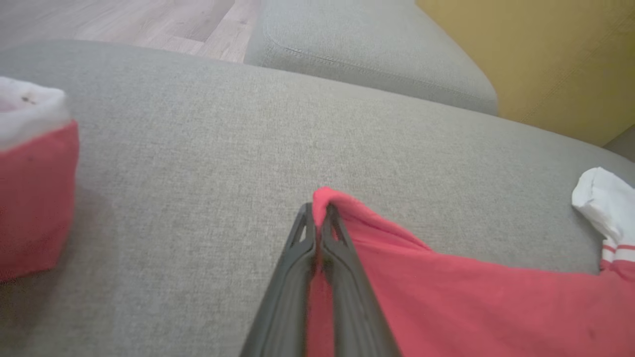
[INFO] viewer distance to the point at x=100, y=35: 88.5 centimetres
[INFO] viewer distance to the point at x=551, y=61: 48.4 centimetres
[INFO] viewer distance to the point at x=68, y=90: 18.0 centimetres
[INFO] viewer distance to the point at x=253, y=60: 44.9 centimetres
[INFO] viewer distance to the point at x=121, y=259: 11.4 centimetres
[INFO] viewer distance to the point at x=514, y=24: 57.4 centimetres
